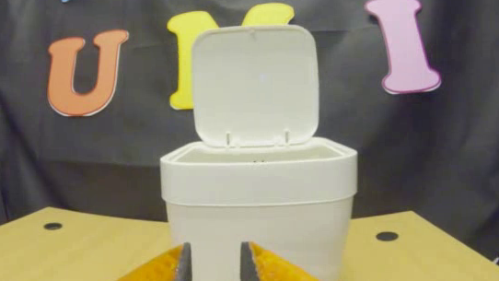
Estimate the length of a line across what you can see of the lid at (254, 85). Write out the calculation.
Physical span ≈ 18.8 cm
Edge pixels: (192, 87), (317, 84)
Apparent span = √((317 - 192)² + (87 - 84)²) = 125 px
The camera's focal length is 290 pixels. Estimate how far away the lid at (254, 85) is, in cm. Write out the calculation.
Distance = focal length × physical span / apparent span = 290 × 18.8 / 125 = 43.6 cm
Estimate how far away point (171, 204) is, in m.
0.264
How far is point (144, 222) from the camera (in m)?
0.742
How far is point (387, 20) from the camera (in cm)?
63.5
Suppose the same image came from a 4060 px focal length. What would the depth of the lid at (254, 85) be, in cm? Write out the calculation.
Distance = focal length × physical span / apparent span = 4060 × 18.8 / 125 = 610.6 cm
